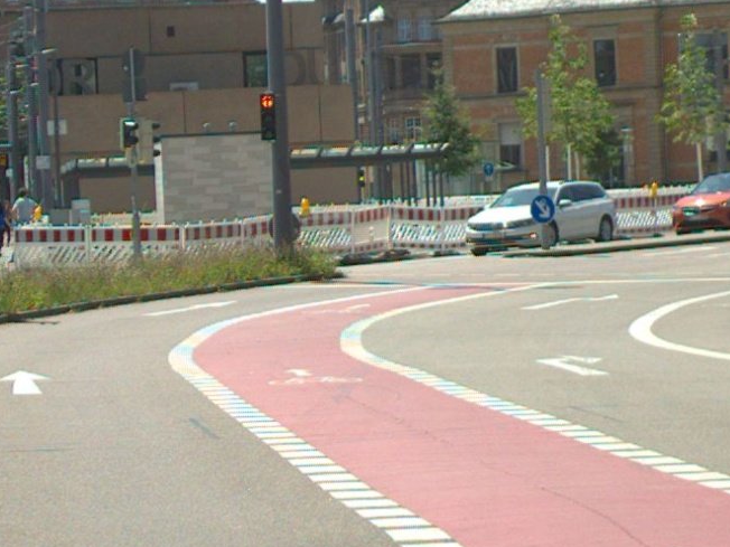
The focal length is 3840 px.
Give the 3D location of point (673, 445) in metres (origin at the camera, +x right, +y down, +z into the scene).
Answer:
(1.85, 1.02, 23.02)

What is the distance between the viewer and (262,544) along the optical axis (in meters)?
16.9

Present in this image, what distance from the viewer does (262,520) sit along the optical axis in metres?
18.3

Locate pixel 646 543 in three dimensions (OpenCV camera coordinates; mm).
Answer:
(1204, 1143, 16421)

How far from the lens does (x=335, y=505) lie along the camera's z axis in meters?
19.0

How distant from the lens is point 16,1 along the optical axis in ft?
175

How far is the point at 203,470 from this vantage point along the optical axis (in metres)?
22.0

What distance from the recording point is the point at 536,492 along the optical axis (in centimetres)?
1924

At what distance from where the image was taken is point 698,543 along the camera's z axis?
16.1 meters

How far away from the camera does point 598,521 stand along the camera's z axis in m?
17.5

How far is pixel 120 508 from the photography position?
19.2 meters
